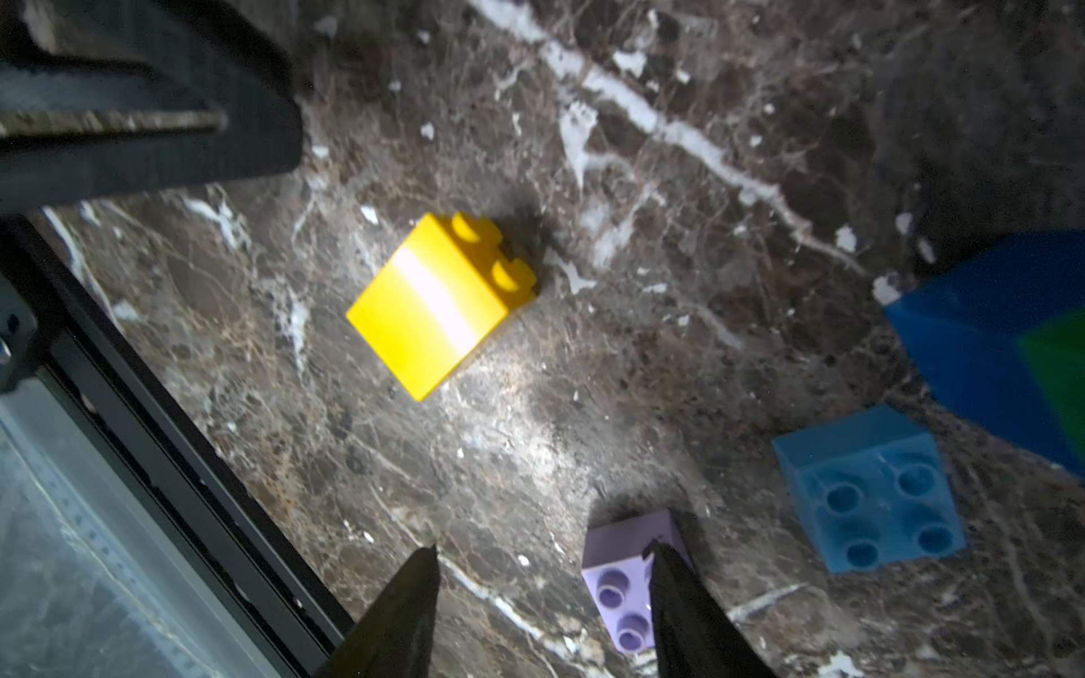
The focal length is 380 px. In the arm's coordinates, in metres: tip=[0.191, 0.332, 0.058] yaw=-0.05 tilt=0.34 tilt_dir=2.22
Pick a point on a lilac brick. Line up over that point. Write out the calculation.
Lilac brick: at (616, 573)
Spot straight below the gripper: (568, 470)
Error right in the picture ~ 0.019 m
Error up in the picture ~ -0.022 m
Picture right, in the arm's axes = (cos(yaw), sin(yaw)) = (cos(-0.05), sin(-0.05)) = (0.999, -0.050)
Picture up, in the arm's axes = (-sin(yaw), cos(yaw)) = (0.050, 0.999)
Move = error right * picture right + error up * picture up = 0.019 * (0.999, -0.050) + (-0.022) * (0.050, 0.999) = (0.018, -0.023) m
Target = tip + move = (0.191, 0.332) + (0.018, -0.023) = (0.209, 0.309) m
Distance to move = sqrt(0.018**2 + (-0.023)**2) = 0.029 m
Already lined up (within 0.02 m)? 0.029 >= 0.02, so no
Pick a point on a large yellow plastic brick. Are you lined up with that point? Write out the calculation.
Large yellow plastic brick: at (446, 288)
Spot straight below the gripper: (568, 470)
Error right in the picture ~ -0.028 m
Error up in the picture ~ 0.064 m
Picture right, in the arm's axes = (cos(yaw), sin(yaw)) = (cos(-0.05), sin(-0.05)) = (0.999, -0.050)
Picture up, in the arm's axes = (-sin(yaw), cos(yaw)) = (0.050, 0.999)
Move = error right * picture right + error up * picture up = -0.028 * (0.999, -0.050) + 0.064 * (0.050, 0.999) = (-0.025, 0.065) m
Target = tip + move = (0.191, 0.332) + (-0.025, 0.065) = (0.166, 0.397) m
Distance to move = sqrt((-0.025)**2 + 0.065**2) = 0.070 m
Lined up (within 0.02 m)? 0.070 >= 0.02, so no
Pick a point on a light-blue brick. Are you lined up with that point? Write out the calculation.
Light-blue brick: at (868, 483)
Spot straight below the gripper: (568, 470)
Error right in the picture ~ 0.082 m
Error up in the picture ~ 0.017 m, after correcting for the viewing angle (in raw pixels, the point is below the landing spot)
Picture right, in the arm's axes = (cos(yaw), sin(yaw)) = (cos(-0.05), sin(-0.05)) = (0.999, -0.050)
Picture up, in the arm's axes = (-sin(yaw), cos(yaw)) = (0.050, 0.999)
Move = error right * picture right + error up * picture up = 0.082 * (0.999, -0.050) + 0.017 * (0.050, 0.999) = (0.083, 0.013) m
Target = tip + move = (0.191, 0.332) + (0.083, 0.013) = (0.274, 0.345) m
Distance to move = sqrt(0.083**2 + 0.013**2) = 0.084 m
Lined up (within 0.02 m)? 0.084 >= 0.02, so no
